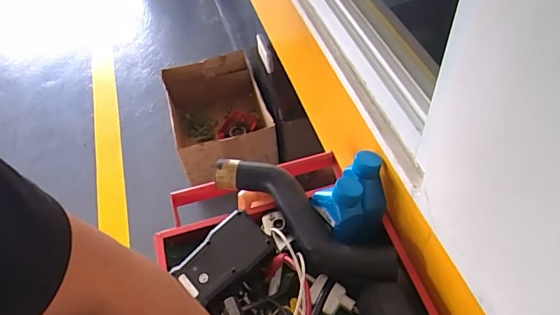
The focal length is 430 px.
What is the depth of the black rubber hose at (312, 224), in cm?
62.9
